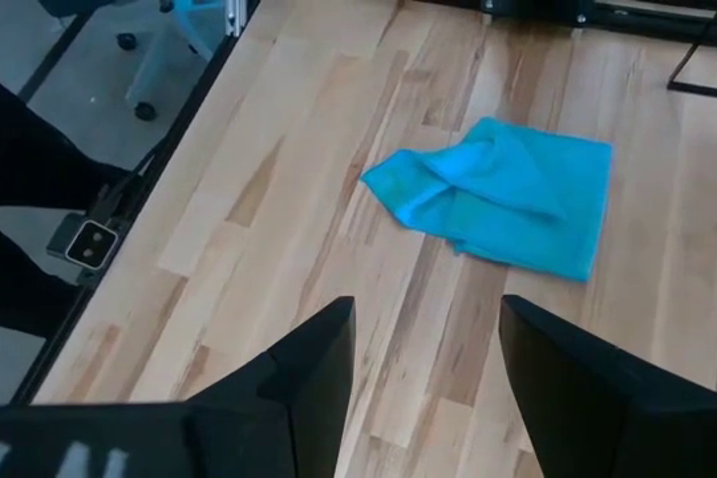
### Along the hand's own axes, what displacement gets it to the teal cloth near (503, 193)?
Right by 0.097 m, then down by 0.050 m, then forward by 0.314 m.

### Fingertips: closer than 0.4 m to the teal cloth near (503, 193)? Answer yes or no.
Yes.

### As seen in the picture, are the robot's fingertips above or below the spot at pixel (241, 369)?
Above.

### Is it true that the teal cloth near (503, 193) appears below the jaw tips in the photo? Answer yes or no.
No.

